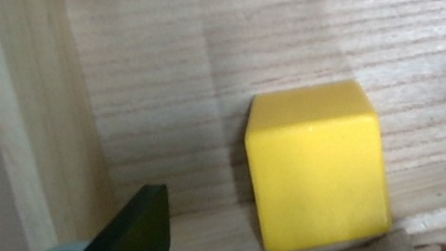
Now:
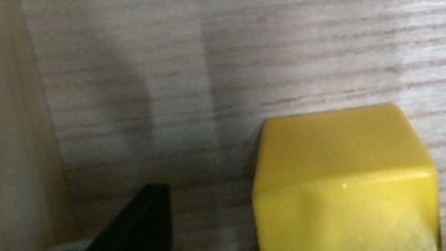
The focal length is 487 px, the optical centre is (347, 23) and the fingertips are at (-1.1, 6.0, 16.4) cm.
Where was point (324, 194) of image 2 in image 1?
[296, 135]
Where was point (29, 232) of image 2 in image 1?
[77, 185]
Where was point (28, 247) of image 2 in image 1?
[77, 196]
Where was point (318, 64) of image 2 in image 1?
[294, 51]
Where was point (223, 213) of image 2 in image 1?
[224, 172]
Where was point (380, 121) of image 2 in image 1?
[341, 90]
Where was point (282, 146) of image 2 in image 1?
[267, 109]
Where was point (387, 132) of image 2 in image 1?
[346, 96]
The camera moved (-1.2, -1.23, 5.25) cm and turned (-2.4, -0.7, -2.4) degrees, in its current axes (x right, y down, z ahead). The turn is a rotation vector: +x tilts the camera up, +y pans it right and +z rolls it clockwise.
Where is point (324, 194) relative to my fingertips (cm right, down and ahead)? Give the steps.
Match in image 1: (296, 135)
Lens distortion: small
Corrected for the turn = (296, 135) rotated by (2.4, 0.7, 2.4) degrees = (298, 112)
Disparity in y = 112 − 194 = -82 px
Pixels from centre = 112 − 23 = 89 px
Depth = (focal length × move down − pixels from centre × move ahead) / disparity = (487 × (-1.23) − 89 × 5.25) / (-82) = (-599.01 − 467.25) / (-82) = -1066.26 / (-82) = 13.0 cm
Right of the camera = (x − centre x) × depth / focal length = (324 − 347) × 13.0 / 487 = -0.6 cm
Down from the camera = (y − centre y) × depth / focal length = (194 − 23) × 13.0 / 487 = 4.6 cm
Offset = (right, down, depth) − fingertips = (-0.6, 4.6, 13.0) − (-1.1, 6.0, 16.4) = (0.5, -1.4, -3.4) cm
Would the fingertips close on that exact spot? maybe
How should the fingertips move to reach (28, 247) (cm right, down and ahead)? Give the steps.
Match in image 1: (77, 196)
Lens distortion: small
Corrected for the turn = (77, 196) rotated by (2.4, 0.7, 2.4) degrees = (82, 161)
Disparity in y = 161 − 247 = -86 px
Pixels from centre = 161 − 23 = 138 px
Depth = (focal length × move down − pixels from centre × move ahead) / disparity = (487 × (-1.23) − 138 × 5.25) / (-86) = (-599.01 − 724.5) / (-86) = -1323.51 / (-86) = 15.4 cm
Right of the camera ≈ -10.3 cm
Down from the camera ≈ 7.1 cm
Offset = (right, down, depth) − fingertips = (-10.3, 7.1, 15.4) − (-1.1, 6.0, 16.4) = (-9.2, 1.1, -1.0) cm
Would the fingertips close on that exact spot? no
